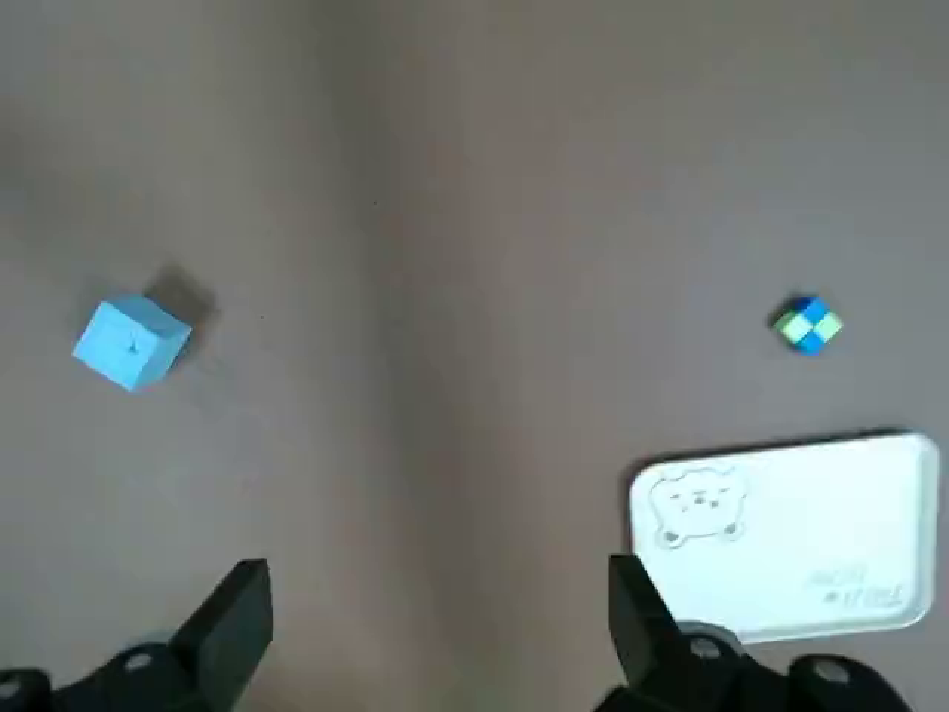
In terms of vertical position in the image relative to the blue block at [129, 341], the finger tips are further down.
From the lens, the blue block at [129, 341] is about 49.2 cm away.
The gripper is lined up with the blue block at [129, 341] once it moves 29.2 cm to the left and 3.0 cm up.
